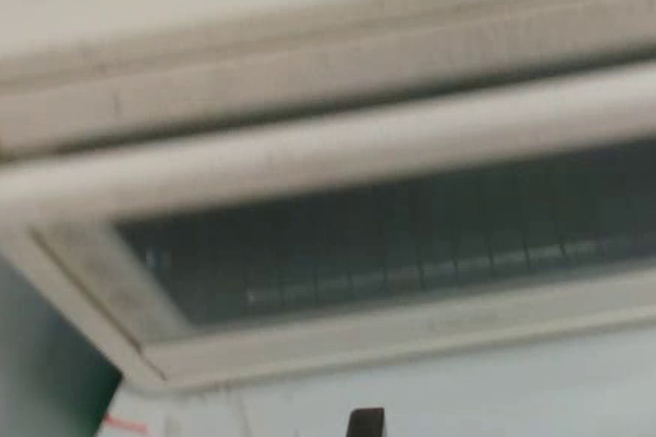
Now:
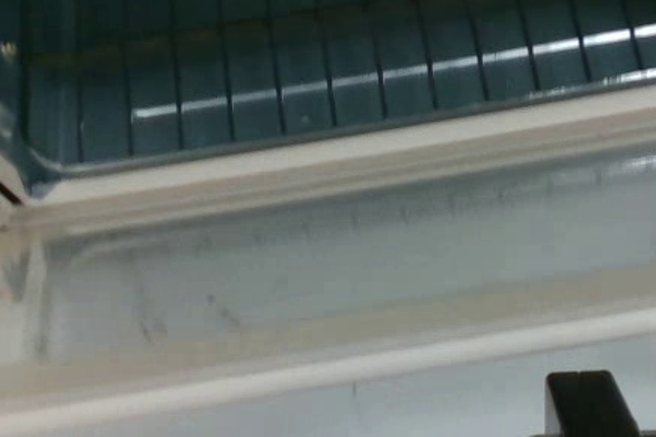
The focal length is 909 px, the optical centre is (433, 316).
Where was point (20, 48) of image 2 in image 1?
[173, 253]
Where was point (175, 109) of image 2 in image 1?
[277, 292]
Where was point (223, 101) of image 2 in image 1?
[311, 283]
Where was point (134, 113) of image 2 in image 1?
[249, 296]
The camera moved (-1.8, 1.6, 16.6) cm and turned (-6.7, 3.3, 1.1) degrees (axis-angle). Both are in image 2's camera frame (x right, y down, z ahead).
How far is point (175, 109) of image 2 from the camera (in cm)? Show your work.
Match in image 1: (277, 292)
Lens distortion: small
With the camera's turn undone = (277, 292) rotated by (6.7, -3.3, -1.1) degrees = (219, 187)
Parallax in y = 187 - 109 = 78 px
Pixels from centre = 187 - 316 = -129 px
Depth = (focal length × move down - pixels from centre × move ahead) / parallax = (909 × 1.6 - (-129) × 16.6) / 78 = (1454.4 - (-2141.4)) / 78 = 3595.8 / 78 = 46.1 cm
